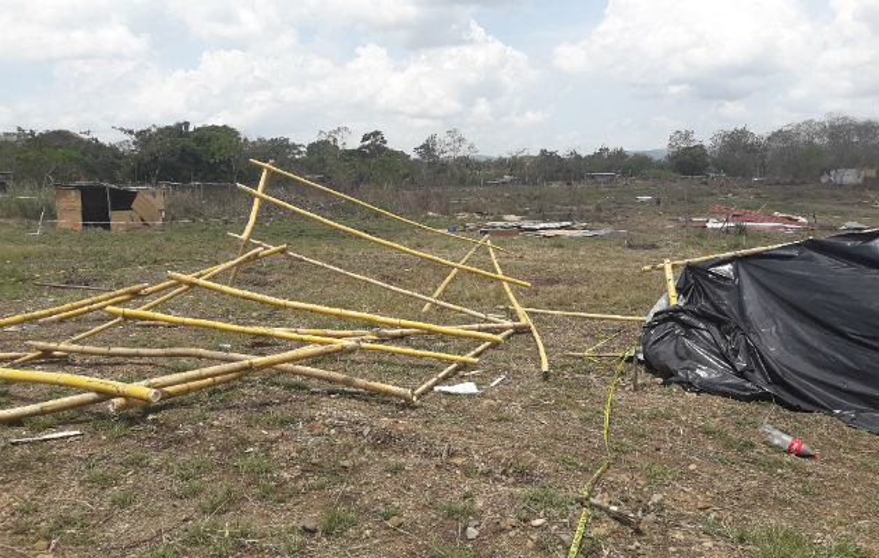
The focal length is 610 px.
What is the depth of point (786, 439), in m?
3.686
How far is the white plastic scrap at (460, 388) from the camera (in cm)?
450.8
